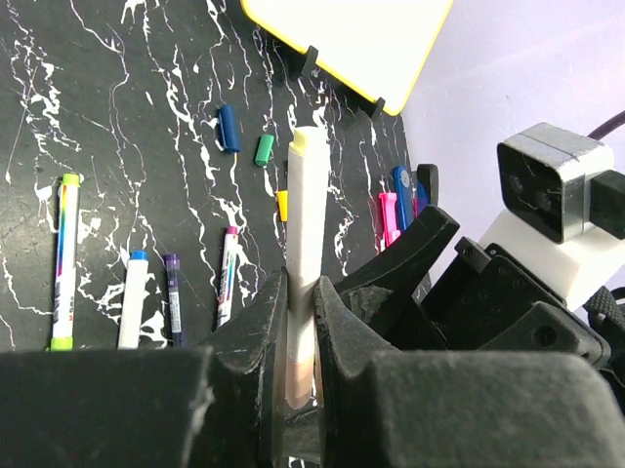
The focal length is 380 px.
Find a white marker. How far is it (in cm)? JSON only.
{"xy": [309, 150], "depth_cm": 11.5}
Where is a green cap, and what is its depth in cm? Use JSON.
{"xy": [264, 153], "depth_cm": 36.8}
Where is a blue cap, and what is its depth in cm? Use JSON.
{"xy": [140, 253], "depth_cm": 26.5}
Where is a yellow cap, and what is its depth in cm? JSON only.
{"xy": [70, 179], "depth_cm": 23.6}
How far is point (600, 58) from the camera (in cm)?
51.3
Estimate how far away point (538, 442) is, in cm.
2.9
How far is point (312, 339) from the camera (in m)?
0.154
